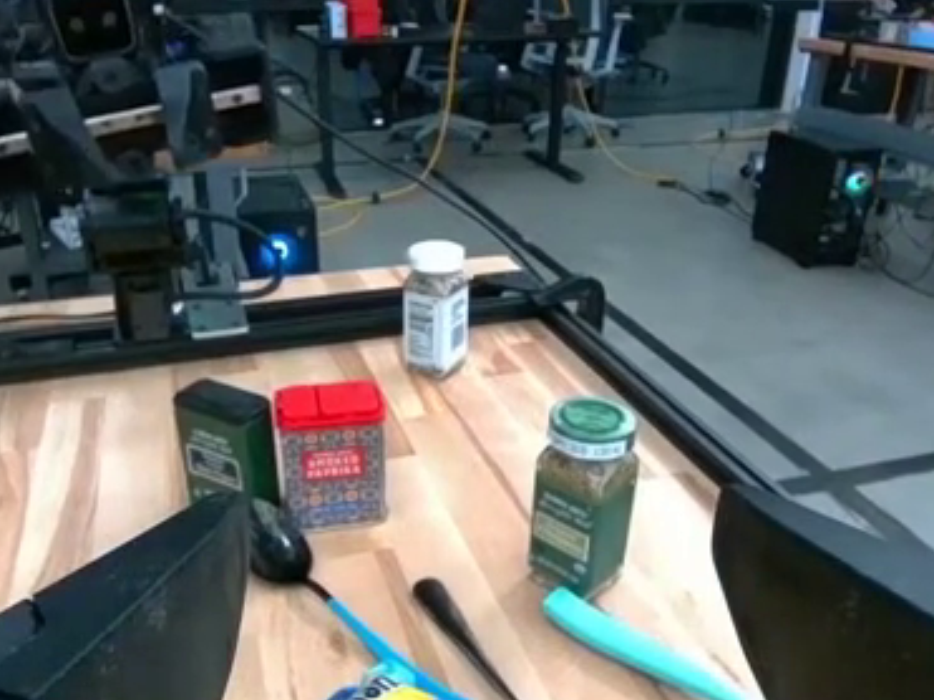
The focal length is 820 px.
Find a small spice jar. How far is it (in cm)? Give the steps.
Position in the image: (331, 414)
Edges: (327, 383), (339, 524)
Apparent size = sqrt((339 - 327)^2 + (524 - 383)^2) = 142 px
Physical size: about 8.9 cm
Depth = focal length * physical size / apparent size = 820 * 8.9 / 142 = 51.4 cm
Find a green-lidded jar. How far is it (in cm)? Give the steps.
Position in the image: (587, 472)
Edges: (569, 587), (598, 398)
Apparent size = sqrt((598 - 569)^2 + (587 - 398)^2) = 191 px
Physical size: about 10.6 cm
Depth = focal length * physical size / apparent size = 820 * 10.6 / 191 = 45.5 cm
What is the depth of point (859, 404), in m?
2.431
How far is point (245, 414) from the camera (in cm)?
48.4
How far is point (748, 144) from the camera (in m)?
5.104
